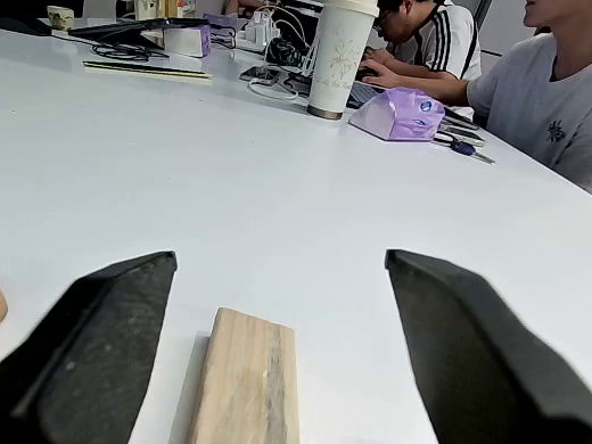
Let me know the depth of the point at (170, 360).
~14.2 cm
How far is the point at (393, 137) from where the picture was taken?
~54.9 cm
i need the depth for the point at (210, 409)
~11.6 cm
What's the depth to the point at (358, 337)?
~17.4 cm
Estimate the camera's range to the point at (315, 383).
~14.6 cm
